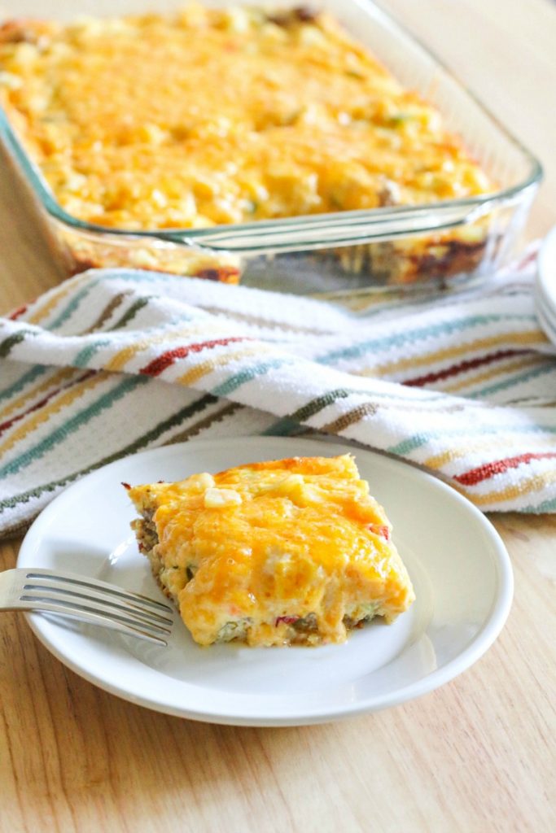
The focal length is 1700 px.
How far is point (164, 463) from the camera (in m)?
0.68
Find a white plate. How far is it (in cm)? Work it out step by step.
Pixel: (278, 673)
Edge pixels: (21, 564), (508, 608)
Apparent span = √((508 - 21)² + (608 - 564)²) = 489 px
Physical span ≈ 17.3 cm
Distance = focal length · physical span / apparent span = 1700 · 17.3 / 489 = 60.1 cm
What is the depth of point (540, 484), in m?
0.69
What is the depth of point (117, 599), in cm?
59.5
